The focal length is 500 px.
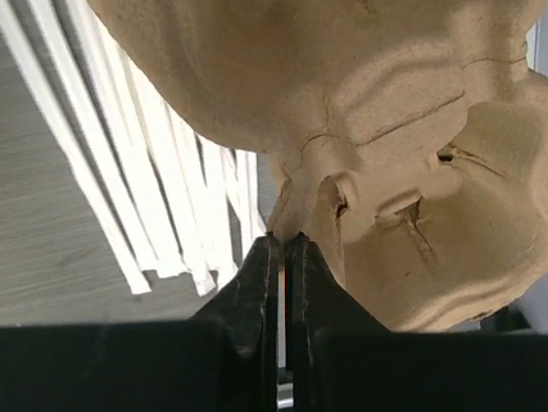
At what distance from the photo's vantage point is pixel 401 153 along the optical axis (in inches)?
5.16

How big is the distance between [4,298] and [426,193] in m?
0.333

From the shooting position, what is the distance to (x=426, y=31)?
0.116 m

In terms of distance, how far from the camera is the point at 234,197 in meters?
0.327

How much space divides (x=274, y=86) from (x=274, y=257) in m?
0.041

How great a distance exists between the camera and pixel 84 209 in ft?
1.109

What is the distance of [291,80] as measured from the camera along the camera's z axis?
12.2 centimetres

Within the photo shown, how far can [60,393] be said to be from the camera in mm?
33

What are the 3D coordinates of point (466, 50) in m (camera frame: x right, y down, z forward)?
(0.047, -0.038, 0.120)

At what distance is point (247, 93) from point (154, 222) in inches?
9.26

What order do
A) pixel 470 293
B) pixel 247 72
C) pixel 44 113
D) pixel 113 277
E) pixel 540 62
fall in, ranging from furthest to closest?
1. pixel 113 277
2. pixel 540 62
3. pixel 44 113
4. pixel 470 293
5. pixel 247 72

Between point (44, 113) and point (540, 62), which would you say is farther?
point (540, 62)

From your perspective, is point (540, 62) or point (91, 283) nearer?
point (540, 62)

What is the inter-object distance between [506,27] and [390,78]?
3.1 cm

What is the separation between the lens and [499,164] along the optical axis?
0.151m

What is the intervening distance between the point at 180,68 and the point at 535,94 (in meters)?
0.090

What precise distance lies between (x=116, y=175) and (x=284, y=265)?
0.230 metres

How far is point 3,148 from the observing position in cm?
31.2

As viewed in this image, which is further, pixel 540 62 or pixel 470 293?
pixel 540 62

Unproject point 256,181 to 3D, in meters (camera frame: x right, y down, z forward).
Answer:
(-0.011, -0.016, 0.320)

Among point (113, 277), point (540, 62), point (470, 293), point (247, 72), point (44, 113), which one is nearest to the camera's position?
point (247, 72)

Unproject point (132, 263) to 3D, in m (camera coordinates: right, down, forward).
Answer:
(-0.099, 0.040, 0.361)

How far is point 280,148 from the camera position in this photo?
125 millimetres
